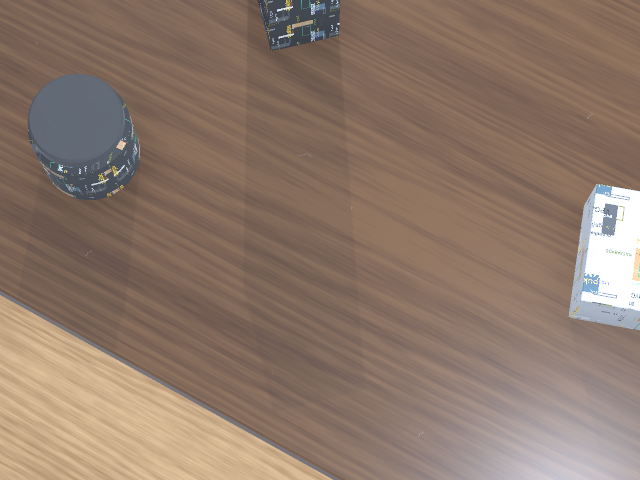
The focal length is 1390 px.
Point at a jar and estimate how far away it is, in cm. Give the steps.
Position in the image: (83, 136)
Endpoints: (59, 77), (106, 196)
Span in the image = sqrt((106 - 59)**2 + (196 - 77)**2) = 128 px
Real span ~ 11.6 cm
Depth = focal length * real span / span in the image = 1390 * 11.6 / 128 = 126.0 cm
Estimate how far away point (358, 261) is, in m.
1.220
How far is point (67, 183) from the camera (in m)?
1.193
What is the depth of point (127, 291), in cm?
121.2
